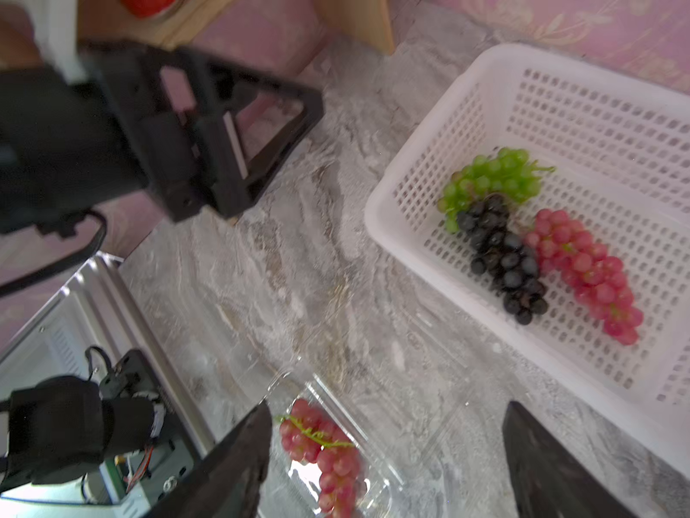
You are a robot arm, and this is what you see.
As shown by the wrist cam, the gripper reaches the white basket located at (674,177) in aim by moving up.
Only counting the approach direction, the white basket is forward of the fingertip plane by 10 inches.
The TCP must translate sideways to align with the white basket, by 12 inches right.
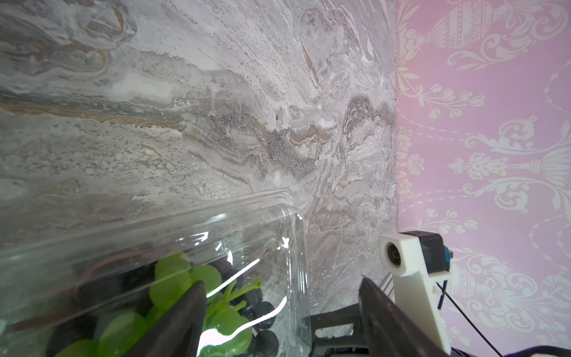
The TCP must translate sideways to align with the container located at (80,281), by 5 inches left.
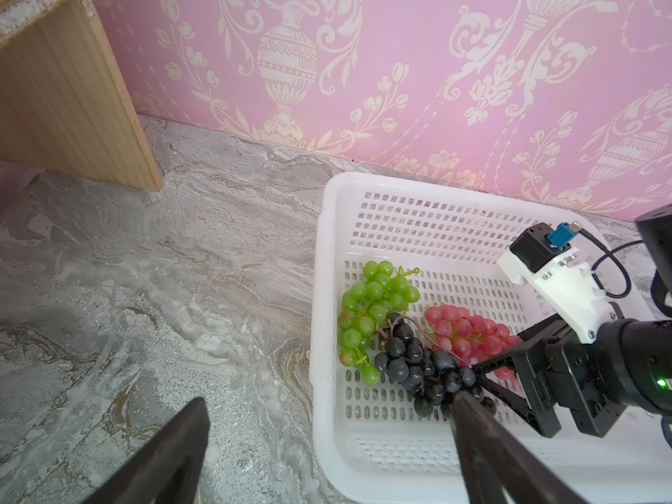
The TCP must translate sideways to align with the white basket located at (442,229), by 6 inches right.
